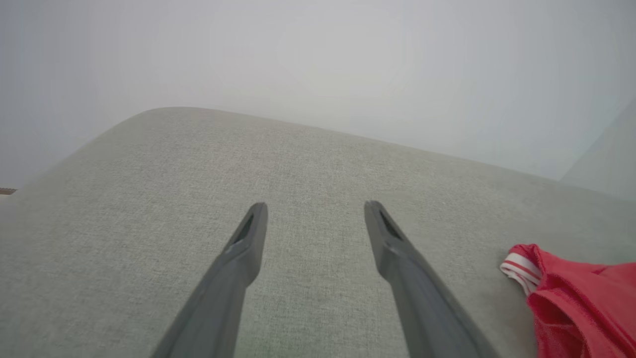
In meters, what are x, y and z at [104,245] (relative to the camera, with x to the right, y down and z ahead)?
(-0.168, 0.059, 0.188)

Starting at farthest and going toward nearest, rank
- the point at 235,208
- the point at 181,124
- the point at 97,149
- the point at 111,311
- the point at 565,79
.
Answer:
the point at 565,79 > the point at 181,124 > the point at 97,149 > the point at 235,208 > the point at 111,311

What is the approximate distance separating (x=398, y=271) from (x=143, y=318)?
17.1cm

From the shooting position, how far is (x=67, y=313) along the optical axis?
14.8 cm

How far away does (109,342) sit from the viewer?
0.457ft

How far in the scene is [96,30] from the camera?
0.462 meters

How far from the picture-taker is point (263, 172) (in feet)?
0.947

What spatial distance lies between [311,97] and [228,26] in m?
0.213

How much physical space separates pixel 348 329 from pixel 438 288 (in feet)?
0.439

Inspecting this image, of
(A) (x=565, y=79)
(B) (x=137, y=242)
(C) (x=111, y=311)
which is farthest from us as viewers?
(A) (x=565, y=79)

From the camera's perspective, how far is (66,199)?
0.730 feet

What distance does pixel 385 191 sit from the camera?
0.948ft

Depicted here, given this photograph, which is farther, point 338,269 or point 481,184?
point 481,184

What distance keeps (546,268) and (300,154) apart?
27.6 centimetres

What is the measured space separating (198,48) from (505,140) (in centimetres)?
75.7

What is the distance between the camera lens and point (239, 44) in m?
0.490

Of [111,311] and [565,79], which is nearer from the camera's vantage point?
[111,311]

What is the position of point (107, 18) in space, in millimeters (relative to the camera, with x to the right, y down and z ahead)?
(-403, -296, 451)

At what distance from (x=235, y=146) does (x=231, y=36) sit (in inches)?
11.19

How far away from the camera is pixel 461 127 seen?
59.5cm

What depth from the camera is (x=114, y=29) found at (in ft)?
1.519

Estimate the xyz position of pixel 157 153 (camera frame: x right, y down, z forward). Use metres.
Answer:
(-0.195, -0.021, 0.298)

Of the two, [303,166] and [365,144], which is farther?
[365,144]
